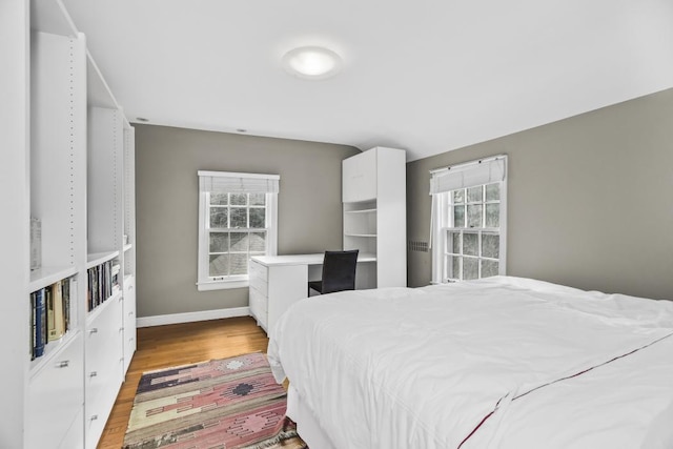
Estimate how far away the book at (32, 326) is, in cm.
111.1
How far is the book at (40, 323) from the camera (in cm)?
113.7
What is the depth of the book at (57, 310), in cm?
128.9
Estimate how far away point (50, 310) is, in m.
1.263
